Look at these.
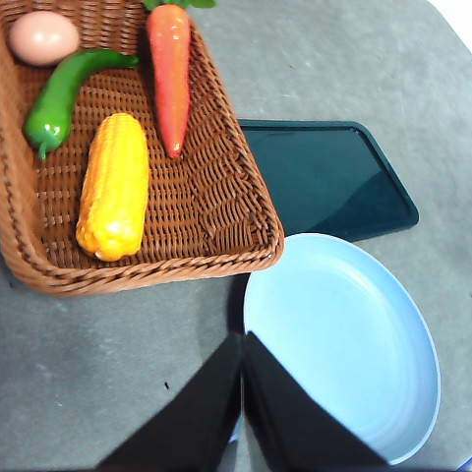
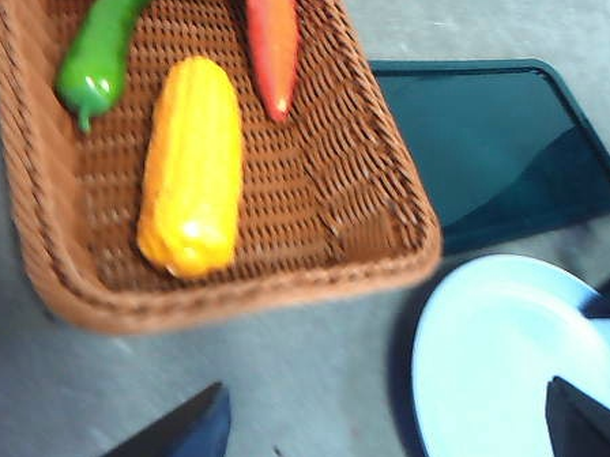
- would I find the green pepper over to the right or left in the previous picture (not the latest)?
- Left
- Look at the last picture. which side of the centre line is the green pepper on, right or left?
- Left
